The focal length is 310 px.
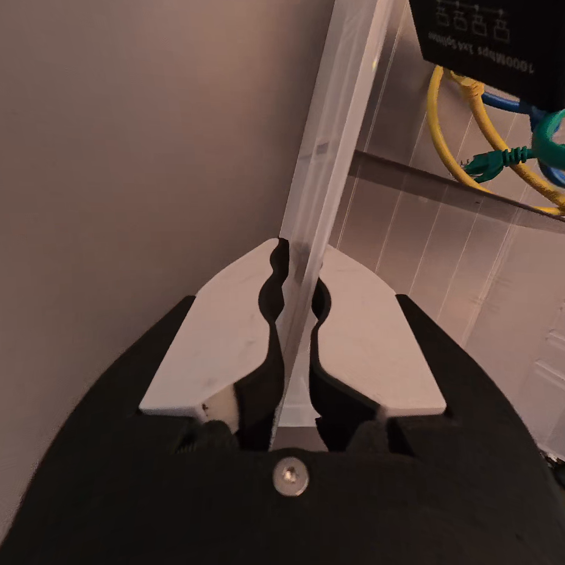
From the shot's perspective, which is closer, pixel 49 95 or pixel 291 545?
pixel 291 545

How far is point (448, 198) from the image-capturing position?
0.639 feet

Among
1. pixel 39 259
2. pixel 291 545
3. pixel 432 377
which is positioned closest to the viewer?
pixel 291 545

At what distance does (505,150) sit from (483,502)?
17.2 cm

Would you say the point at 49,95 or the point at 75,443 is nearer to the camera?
the point at 75,443

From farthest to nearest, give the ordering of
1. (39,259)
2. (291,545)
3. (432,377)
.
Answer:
(39,259)
(432,377)
(291,545)

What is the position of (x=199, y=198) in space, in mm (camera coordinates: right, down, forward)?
(-48, -51, 182)

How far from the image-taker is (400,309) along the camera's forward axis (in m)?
0.088

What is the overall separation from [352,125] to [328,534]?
99 mm

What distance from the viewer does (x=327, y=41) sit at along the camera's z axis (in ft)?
0.509

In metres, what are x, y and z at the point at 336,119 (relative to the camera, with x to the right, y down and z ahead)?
(0.020, -0.058, 0.103)

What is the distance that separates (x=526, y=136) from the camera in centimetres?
18.3

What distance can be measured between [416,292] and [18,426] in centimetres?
27.5

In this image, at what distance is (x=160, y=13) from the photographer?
0.482 feet

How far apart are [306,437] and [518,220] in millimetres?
234

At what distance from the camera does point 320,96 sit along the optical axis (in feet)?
0.465

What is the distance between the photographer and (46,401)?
0.210m

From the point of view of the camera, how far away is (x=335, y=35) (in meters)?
0.135

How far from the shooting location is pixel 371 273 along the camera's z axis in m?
0.102

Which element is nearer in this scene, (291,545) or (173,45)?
(291,545)

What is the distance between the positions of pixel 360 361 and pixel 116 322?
0.175 metres

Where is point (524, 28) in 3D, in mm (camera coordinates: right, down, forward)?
(70, -73, 79)

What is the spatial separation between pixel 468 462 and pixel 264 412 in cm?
4.4
